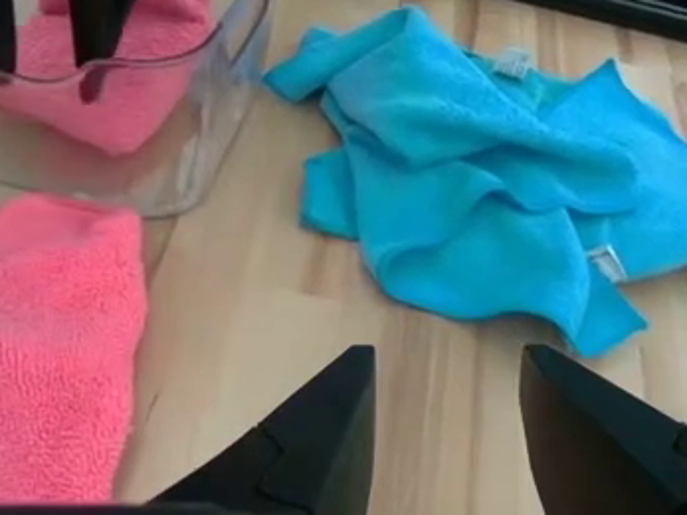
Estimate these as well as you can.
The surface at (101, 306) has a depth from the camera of 27.8 centimeters.
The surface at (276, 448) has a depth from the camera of 7.0 centimeters.
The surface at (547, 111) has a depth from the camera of 41.8 centimeters.
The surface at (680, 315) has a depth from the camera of 34.8 centimeters.
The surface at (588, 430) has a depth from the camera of 7.6 centimeters.
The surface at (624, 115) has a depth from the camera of 42.6 centimeters.
